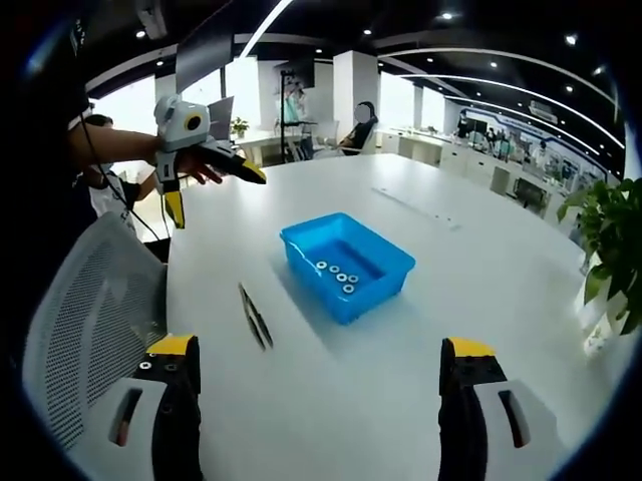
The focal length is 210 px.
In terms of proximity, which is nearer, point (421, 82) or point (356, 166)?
point (356, 166)

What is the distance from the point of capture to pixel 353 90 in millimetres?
3339

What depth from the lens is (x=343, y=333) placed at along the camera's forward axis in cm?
22.8

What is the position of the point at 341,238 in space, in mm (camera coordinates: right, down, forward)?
(32, -10, 377)

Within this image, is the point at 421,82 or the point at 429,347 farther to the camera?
the point at 421,82

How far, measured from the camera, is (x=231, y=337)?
21.7cm

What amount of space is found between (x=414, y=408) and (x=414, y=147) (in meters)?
3.457

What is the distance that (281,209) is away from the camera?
1.643 ft

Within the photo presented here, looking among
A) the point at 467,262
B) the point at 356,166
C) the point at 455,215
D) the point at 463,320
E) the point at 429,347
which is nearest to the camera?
the point at 429,347

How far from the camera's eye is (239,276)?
30.7cm

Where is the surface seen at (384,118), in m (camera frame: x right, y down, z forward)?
(1.308, -2.700, 3.841)

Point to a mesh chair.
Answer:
(91, 301)

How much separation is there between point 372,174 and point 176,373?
809mm

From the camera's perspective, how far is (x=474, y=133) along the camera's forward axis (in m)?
3.174

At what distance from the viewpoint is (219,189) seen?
651 millimetres

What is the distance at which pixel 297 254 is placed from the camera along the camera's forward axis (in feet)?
0.937

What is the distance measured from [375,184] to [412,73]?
5434mm

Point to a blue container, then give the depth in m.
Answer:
(346, 260), 0.336 m

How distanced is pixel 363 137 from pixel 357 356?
2428mm
